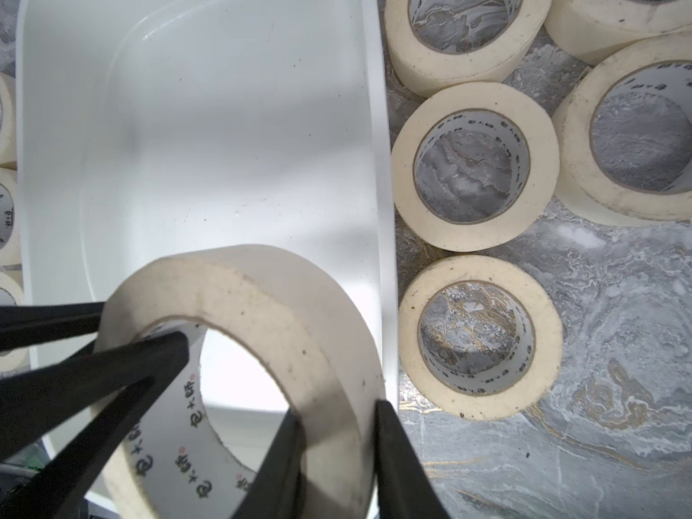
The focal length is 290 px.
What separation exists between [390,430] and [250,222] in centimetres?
25.9

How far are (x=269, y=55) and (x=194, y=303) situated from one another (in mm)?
298

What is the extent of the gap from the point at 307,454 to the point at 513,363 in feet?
0.689

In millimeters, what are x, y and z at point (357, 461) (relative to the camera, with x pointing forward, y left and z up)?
(76, -3, -48)

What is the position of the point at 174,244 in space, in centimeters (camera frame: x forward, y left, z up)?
(32.1, 19.2, 1.6)

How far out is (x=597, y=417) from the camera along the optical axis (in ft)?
0.762

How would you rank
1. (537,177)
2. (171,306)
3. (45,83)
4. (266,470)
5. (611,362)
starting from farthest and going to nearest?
(45,83) > (611,362) > (537,177) > (171,306) > (266,470)

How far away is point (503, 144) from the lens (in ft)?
0.788

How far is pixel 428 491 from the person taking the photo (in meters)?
0.062

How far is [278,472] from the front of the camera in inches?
2.61

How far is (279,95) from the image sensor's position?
292 mm

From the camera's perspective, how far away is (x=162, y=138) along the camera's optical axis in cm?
32.5

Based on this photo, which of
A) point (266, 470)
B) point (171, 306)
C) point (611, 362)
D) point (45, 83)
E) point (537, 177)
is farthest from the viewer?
point (45, 83)

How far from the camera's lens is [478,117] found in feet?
0.736

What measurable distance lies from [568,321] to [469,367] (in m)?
0.085

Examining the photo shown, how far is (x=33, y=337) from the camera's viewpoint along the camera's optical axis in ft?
0.349

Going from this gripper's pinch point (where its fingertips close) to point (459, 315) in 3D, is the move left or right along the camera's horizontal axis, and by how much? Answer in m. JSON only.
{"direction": "right", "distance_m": 0.100}

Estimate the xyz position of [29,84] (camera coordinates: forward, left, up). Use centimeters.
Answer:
(26.6, 29.8, 15.4)

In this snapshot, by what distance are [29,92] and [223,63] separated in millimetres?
178

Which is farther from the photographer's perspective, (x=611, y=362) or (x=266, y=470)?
(x=611, y=362)

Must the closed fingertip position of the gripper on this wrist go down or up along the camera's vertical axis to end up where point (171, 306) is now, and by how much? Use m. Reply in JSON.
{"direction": "up", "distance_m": 0.036}

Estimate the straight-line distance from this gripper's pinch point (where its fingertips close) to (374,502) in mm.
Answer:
45

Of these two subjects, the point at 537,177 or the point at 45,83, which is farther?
the point at 45,83

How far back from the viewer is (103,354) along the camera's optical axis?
0.292ft

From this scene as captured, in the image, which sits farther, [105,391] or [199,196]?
[199,196]

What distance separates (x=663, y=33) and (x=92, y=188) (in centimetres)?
50.8

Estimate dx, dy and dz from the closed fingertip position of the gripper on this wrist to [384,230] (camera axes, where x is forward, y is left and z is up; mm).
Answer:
(82, -24, 66)
